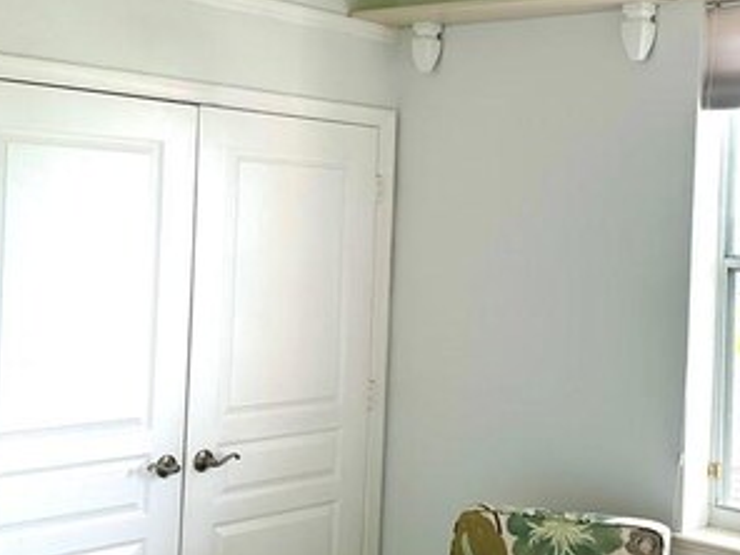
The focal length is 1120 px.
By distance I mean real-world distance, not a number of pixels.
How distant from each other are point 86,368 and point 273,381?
640 millimetres

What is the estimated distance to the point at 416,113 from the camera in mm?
3882

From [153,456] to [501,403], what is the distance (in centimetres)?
106

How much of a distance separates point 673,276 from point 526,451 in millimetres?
767

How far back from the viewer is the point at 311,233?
12.3 feet

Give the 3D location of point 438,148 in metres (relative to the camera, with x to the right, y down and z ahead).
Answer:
(0.23, -0.44, 3.79)

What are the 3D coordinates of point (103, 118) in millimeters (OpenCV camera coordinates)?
(-735, -447, 3253)

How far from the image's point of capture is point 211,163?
348cm

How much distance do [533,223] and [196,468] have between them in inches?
49.8

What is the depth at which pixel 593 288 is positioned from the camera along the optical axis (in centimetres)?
334

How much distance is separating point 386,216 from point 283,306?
498 mm

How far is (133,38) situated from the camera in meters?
3.31

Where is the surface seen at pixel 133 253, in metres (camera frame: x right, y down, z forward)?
(-0.67, -0.07, 3.34)

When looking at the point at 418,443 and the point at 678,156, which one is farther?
the point at 418,443

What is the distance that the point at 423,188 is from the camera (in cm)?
385

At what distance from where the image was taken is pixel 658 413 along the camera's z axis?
10.4ft

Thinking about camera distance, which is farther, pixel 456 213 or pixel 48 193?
pixel 456 213

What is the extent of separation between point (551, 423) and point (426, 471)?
574 millimetres

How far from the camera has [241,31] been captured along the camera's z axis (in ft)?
11.6

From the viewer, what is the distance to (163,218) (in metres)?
3.39
